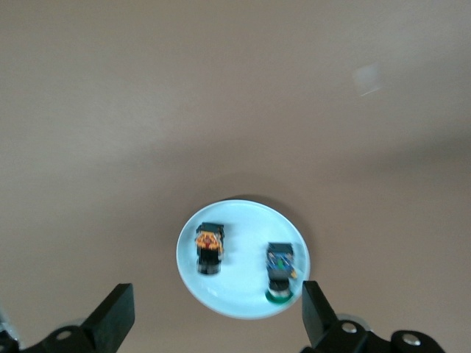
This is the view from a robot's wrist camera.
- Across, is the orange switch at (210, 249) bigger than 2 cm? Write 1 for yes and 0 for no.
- 1
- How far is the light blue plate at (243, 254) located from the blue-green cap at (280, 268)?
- roughly 6.1 cm
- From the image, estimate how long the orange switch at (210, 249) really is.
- roughly 7.2 cm
